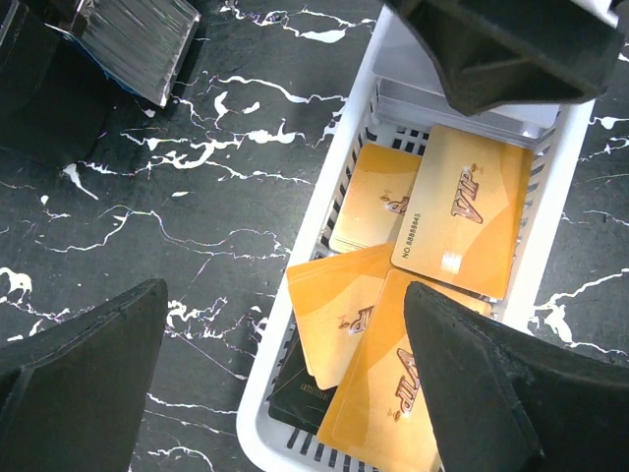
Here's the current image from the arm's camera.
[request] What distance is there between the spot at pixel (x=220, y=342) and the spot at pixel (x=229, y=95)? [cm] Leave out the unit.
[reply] 15.2
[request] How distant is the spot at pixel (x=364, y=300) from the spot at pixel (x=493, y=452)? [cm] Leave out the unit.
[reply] 12.0
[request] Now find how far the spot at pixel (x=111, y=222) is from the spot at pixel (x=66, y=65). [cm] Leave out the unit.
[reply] 9.4
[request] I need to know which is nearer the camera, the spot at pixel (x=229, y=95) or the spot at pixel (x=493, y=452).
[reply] spot at pixel (x=493, y=452)
